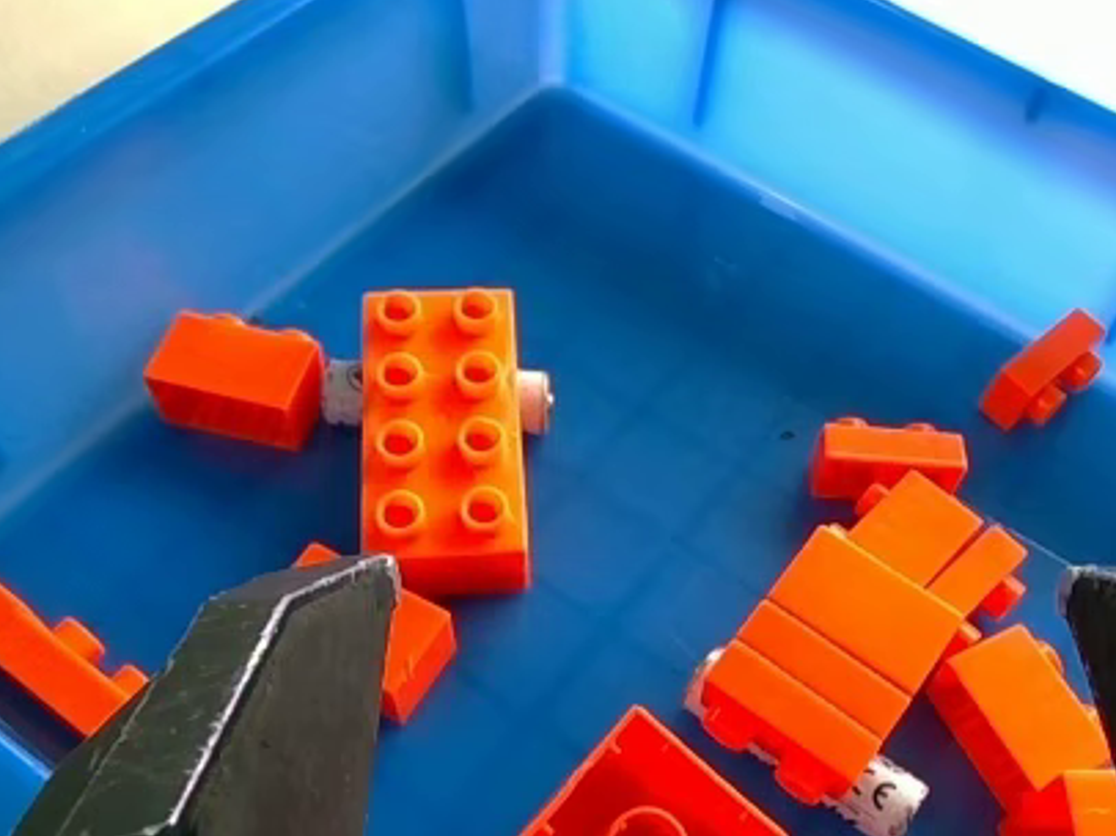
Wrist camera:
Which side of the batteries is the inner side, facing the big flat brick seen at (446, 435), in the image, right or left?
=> Left
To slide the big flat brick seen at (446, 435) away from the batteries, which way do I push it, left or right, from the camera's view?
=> Left
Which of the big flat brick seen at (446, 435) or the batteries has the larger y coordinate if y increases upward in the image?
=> The big flat brick
